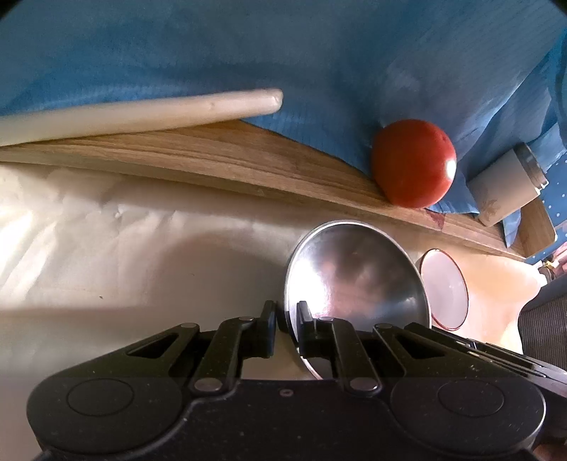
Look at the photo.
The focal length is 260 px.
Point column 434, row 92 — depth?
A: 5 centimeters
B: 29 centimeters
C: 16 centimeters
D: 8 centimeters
C: 16 centimeters

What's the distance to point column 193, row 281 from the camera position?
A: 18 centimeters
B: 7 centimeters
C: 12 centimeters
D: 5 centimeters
A: 18 centimeters

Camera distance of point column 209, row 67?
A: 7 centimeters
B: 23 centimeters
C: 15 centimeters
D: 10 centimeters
C: 15 centimeters

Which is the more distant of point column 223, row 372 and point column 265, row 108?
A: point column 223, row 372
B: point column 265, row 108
B: point column 265, row 108

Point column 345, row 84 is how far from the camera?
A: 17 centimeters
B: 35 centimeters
A: 17 centimeters

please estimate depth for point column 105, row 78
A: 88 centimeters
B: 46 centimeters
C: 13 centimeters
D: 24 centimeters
C: 13 centimeters

